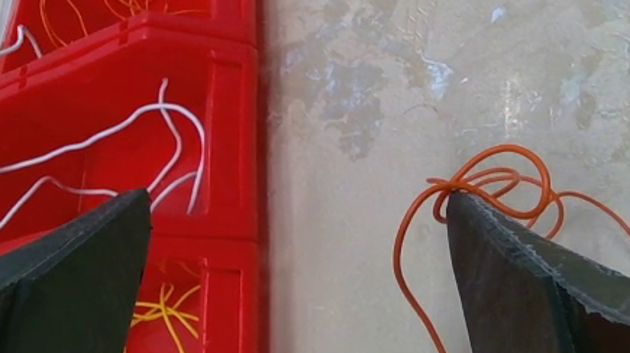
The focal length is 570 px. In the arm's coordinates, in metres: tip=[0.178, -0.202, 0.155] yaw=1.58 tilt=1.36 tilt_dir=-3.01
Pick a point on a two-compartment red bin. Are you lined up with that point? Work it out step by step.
Two-compartment red bin: at (181, 35)
Spot straight below the gripper: (463, 293)
Offset right in the image ~ -0.128 m
Offset up in the image ~ 0.145 m
Image right, in the arm's axes = (cos(yaw), sin(yaw)) = (cos(1.58), sin(1.58)) = (-0.009, 1.000)
Image up, in the arm's axes = (-sin(yaw), cos(yaw)) = (-1.000, -0.009)
Move = offset right * image right + offset up * image up = -0.128 * (-0.009, 1.000) + 0.145 * (-1.000, -0.009) = (-0.144, -0.129) m
New position = tip + move = (0.178, -0.202) + (-0.144, -0.129) = (0.034, -0.331) m
Distance to move = sqrt((-0.144)**2 + (-0.129)**2) = 0.193 m
Lined up (within 0.02 m)? 0.193 >= 0.02, so no
